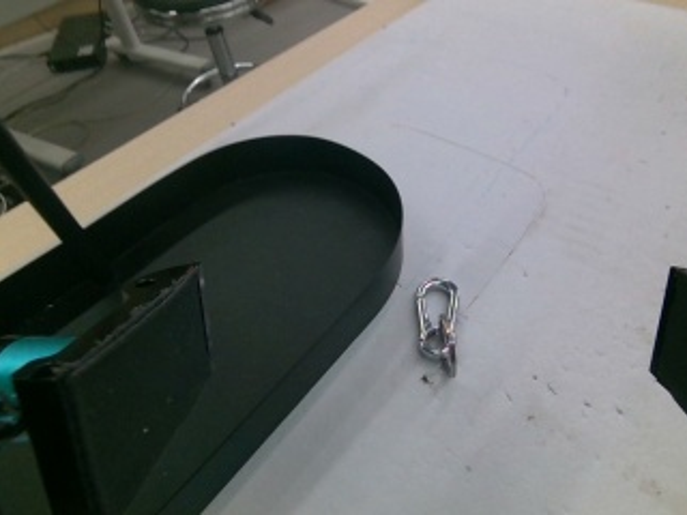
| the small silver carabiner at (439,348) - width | 0.02 m |
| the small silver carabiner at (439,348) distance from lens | 0.23 m |
